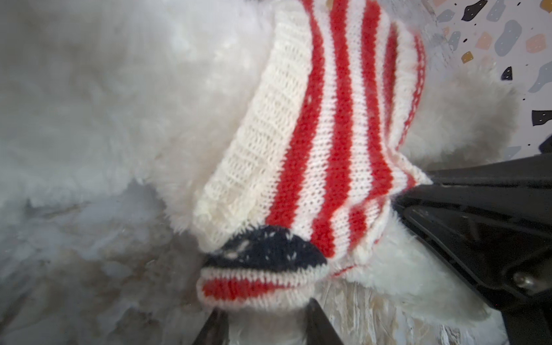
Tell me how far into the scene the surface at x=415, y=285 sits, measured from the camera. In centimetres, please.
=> 12.4 centimetres.
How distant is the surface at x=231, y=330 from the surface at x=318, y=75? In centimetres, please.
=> 10.0 centimetres.
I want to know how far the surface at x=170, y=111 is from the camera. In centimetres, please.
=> 6.4 centimetres.
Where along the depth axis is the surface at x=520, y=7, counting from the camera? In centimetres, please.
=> 49.6 centimetres.
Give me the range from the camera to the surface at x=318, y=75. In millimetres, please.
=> 84 millimetres.
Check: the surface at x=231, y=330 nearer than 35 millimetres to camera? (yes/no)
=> No.
